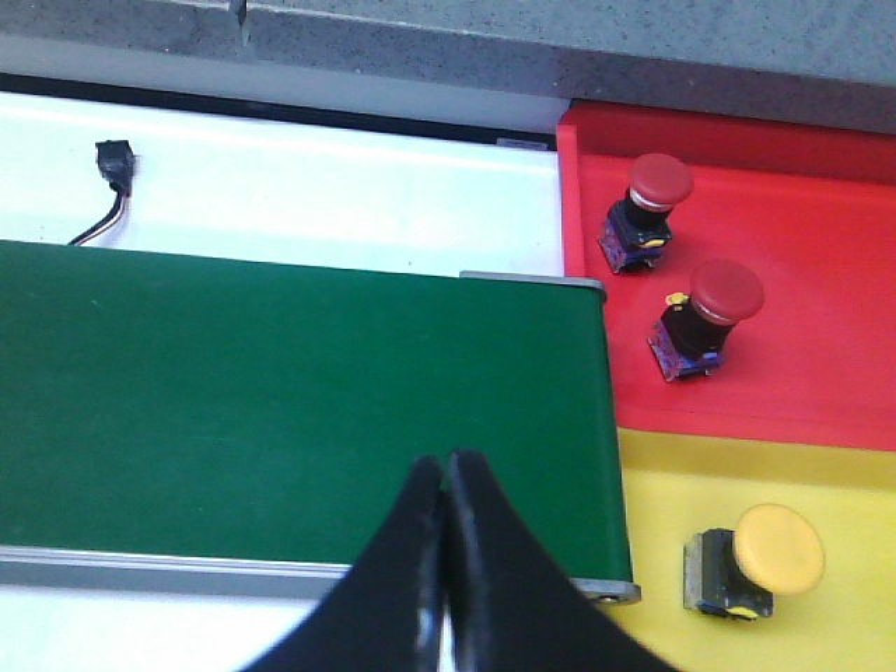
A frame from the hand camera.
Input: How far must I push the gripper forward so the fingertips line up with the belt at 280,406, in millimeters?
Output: That'd be 181 millimeters.
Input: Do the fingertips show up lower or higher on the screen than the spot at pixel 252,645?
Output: The fingertips are higher in the picture.
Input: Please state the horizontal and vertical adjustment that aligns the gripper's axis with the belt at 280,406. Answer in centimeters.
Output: Go 7.8 centimeters left and 7.5 centimeters down.
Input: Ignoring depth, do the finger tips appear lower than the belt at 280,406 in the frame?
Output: Yes.
